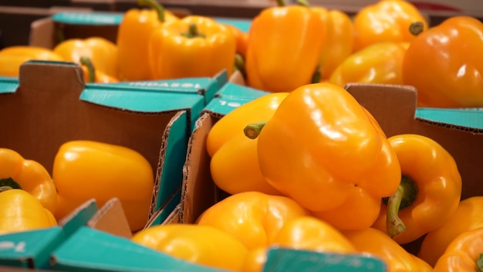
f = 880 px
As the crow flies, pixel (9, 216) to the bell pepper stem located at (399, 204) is 0.264 metres.
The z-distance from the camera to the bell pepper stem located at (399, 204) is 0.602 metres.
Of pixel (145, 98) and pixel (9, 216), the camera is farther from pixel (145, 98).
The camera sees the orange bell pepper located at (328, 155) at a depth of 0.564 metres.
